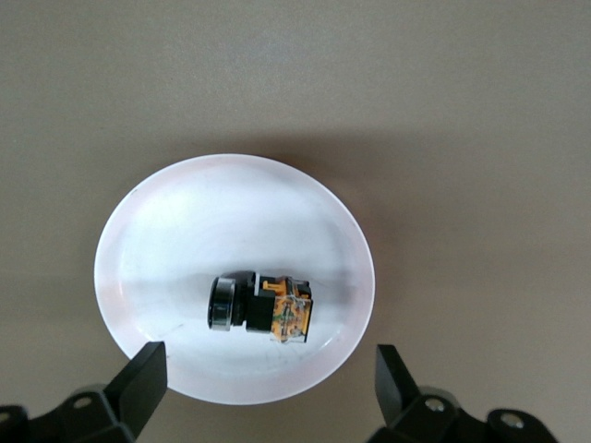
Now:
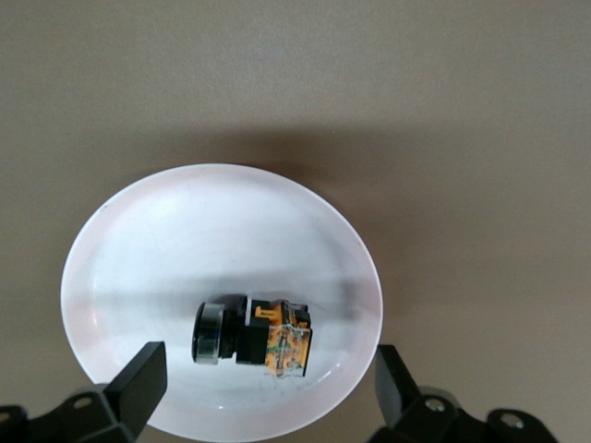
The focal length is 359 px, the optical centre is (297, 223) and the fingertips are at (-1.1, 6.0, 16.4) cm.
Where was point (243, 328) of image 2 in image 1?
[253, 298]
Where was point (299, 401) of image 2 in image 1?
[301, 369]
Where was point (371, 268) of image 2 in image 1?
[365, 248]
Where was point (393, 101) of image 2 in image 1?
[384, 100]
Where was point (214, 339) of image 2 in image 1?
[227, 308]
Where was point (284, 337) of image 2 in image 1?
[288, 306]
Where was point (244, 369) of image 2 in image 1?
[252, 336]
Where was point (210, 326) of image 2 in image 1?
[223, 297]
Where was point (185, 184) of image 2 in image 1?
[202, 172]
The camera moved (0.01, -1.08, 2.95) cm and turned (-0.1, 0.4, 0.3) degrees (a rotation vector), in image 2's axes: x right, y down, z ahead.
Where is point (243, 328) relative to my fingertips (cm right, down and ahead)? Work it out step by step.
Match in image 1: (253, 298)
Lens distortion: small
With the camera's turn undone = (253, 298) rotated by (0.1, -0.4, -0.3) degrees = (251, 298)
Disparity in y = 298 - 328 = -30 px
Pixels from centre = 298 - 223 = 75 px
Depth = (focal length × move down - pixels from centre × move ahead) / disparity = (359 × (-1.08) - 75 × 2.95) / (-30) = (-387.72 - 221.25) / (-30) = -608.97 / (-30) = 20.3 cm
Right of the camera = (x - centre x) × depth / focal length = (243 - 297) × 20.3 / 359 = -3.1 cm
Down from the camera = (y - centre y) × depth / focal length = (328 - 223) × 20.3 / 359 = 5.9 cm
From the fingertips = (right, down, depth) - fingertips = (-3.1, 5.9, 20.3) - (-1.1, 6.0, 16.4) = (-2.0, -0.1, 3.9) cm
Between the fingers? no
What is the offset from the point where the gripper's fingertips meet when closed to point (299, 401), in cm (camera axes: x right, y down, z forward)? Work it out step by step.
Match in image 1: (301, 369)
Lens distortion: small
With the camera's turn undone = (301, 369) rotated by (0.1, -0.4, -0.3) degrees = (299, 368)
Disparity in y = 368 - 401 = -33 px
Pixels from centre = 368 - 223 = 145 px
Depth = (focal length × move down - pixels from centre × move ahead) / disparity = (359 × (-1.08) - 145 × 2.95) / (-33) = (-387.72 - 427.75) / (-33) = -815.47 / (-33) = 24.7 cm
Right of the camera ≈ 0.1 cm
Down from the camera ≈ 12.4 cm
From the fingertips = (right, down, depth) - fingertips = (0.1, 12.4, 24.7) - (-1.1, 6.0, 16.4) = (1.2, 6.4, 8.3) cm
Between the fingers? no
